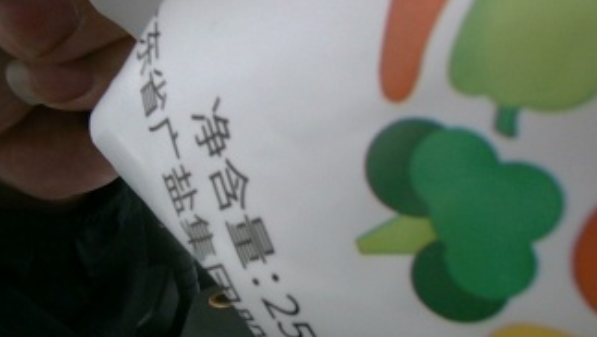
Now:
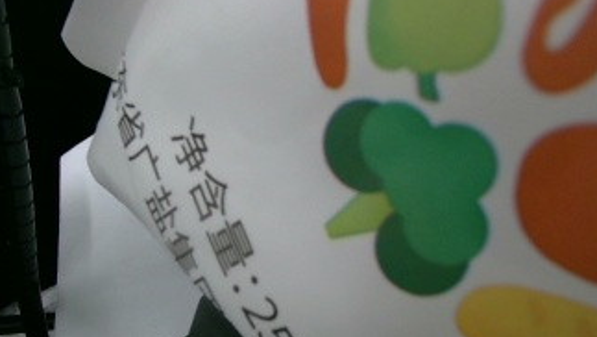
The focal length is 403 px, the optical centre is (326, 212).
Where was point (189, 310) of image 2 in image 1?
out of view
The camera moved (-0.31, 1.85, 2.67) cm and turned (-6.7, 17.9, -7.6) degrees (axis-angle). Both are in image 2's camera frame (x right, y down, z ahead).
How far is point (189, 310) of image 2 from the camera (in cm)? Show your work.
Match in image 1: out of view, so can't triangulate
Depth by eye ~ 17.2 cm
